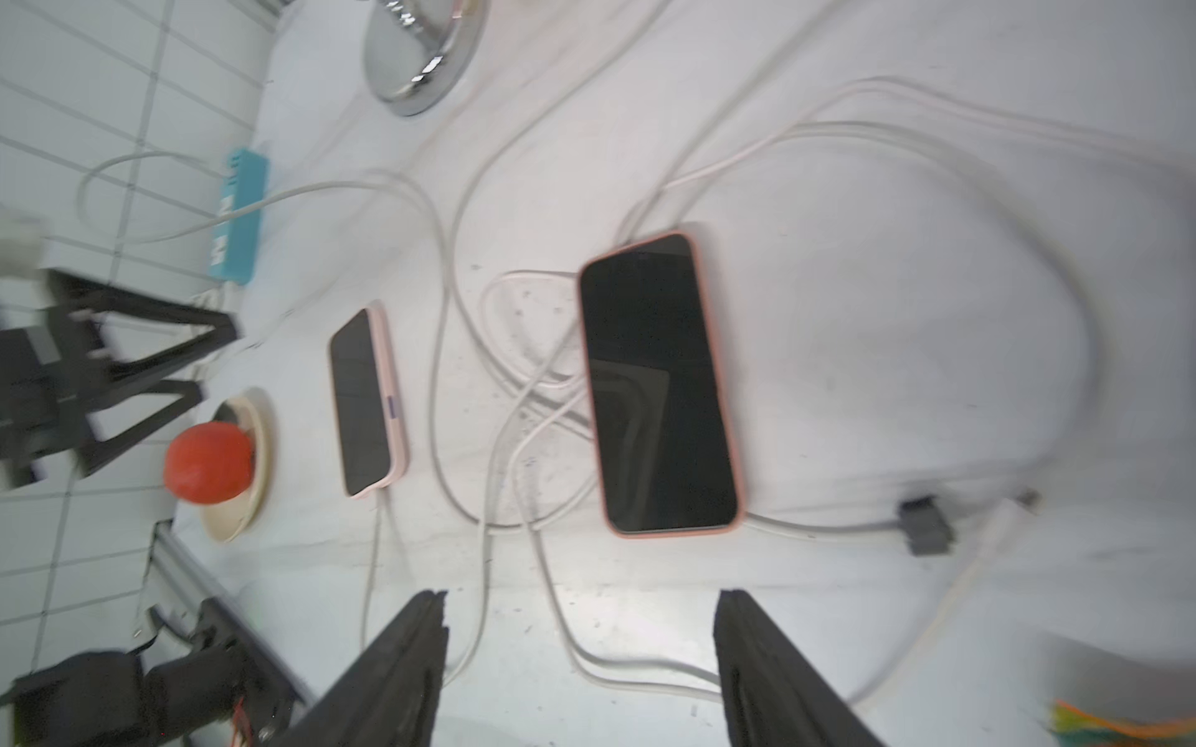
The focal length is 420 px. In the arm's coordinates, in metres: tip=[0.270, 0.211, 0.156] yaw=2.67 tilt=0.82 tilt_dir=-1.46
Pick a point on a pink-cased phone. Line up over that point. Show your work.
Pink-cased phone: pixel (712, 328)
Where the gripper would land: (720, 535)
Offset right in the picture ≈ 0.001 m
Offset up in the picture ≈ 0.097 m
Picture right, in the arm's axes = (cos(yaw), sin(yaw)) = (cos(2.67), sin(2.67)) = (-0.891, 0.454)
Picture up, in the arm's axes = (-sin(yaw), cos(yaw)) = (-0.454, -0.891)
Move = offset right × picture right + offset up × picture up = 0.001 × (-0.891, 0.454) + 0.097 × (-0.454, -0.891) = (-0.045, -0.086) m
Goal = tip + move = (0.270, 0.211) + (-0.045, -0.086) = (0.225, 0.125) m
Distance to move = √((-0.045)² + (-0.086)²) = 0.097 m
Already lined up (within 0.02 m)? 0.097 ≥ 0.02, so no
